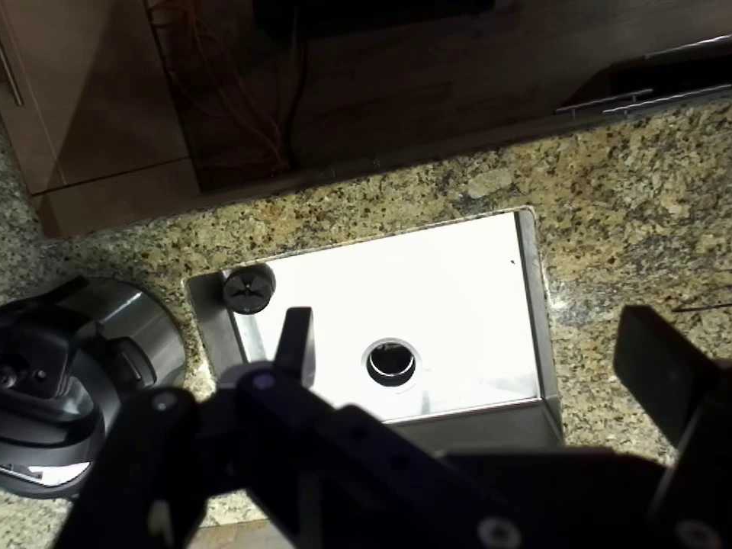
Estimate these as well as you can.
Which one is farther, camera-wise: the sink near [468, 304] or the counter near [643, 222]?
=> the sink
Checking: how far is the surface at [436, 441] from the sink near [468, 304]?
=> 24.3cm
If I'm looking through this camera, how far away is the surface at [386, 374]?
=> 103.5cm
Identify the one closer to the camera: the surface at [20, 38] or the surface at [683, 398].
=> the surface at [683, 398]
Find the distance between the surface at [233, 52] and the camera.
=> 149.7cm
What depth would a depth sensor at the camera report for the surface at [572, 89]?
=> 147.1cm
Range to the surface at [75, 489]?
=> 66.2cm
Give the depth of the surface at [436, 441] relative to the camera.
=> 95.8cm
